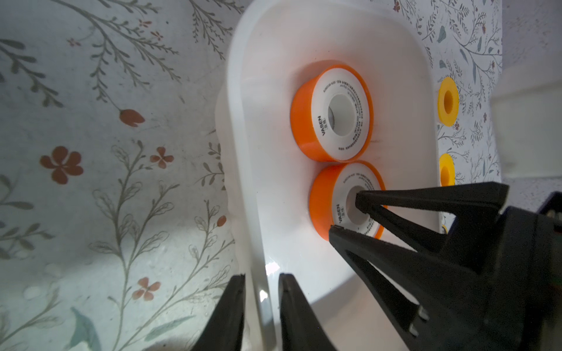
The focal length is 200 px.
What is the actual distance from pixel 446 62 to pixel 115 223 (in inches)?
17.00

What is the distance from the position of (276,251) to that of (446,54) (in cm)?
36.5

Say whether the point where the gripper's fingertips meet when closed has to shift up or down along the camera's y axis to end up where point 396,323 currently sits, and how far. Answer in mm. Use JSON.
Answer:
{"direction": "down", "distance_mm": 25}

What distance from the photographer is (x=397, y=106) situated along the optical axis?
158mm

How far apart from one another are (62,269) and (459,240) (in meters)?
0.222

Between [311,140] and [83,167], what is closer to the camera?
[83,167]

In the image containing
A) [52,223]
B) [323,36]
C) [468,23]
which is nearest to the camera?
[52,223]

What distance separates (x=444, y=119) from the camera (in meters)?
0.274

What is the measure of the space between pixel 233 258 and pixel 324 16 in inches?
6.17

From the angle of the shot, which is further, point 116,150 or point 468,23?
point 468,23

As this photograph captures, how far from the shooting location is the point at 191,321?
0.134 metres

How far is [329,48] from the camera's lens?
0.142m

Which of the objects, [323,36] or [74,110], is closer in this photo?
[74,110]

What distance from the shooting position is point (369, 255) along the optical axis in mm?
110

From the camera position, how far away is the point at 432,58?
0.888 ft

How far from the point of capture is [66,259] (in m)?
0.103

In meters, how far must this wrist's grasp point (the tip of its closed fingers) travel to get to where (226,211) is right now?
0.061

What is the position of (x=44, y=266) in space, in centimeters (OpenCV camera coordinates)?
(-11.3, 4.4, 9.9)

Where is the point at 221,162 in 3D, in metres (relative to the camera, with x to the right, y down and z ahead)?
(-0.032, -0.008, 0.138)

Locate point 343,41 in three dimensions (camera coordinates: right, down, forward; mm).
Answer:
(53, -87, 137)

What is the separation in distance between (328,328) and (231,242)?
122 mm

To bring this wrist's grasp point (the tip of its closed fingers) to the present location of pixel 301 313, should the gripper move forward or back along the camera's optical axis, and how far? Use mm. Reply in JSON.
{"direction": "back", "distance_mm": 27}

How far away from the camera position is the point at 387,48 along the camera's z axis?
0.450 ft

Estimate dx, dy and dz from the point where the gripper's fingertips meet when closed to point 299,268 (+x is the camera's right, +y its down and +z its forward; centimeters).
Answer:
(2.6, 2.2, 6.5)

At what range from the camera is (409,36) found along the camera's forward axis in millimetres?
127

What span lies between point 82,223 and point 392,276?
0.164 m

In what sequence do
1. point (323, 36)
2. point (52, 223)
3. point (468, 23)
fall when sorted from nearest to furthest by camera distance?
point (52, 223), point (323, 36), point (468, 23)
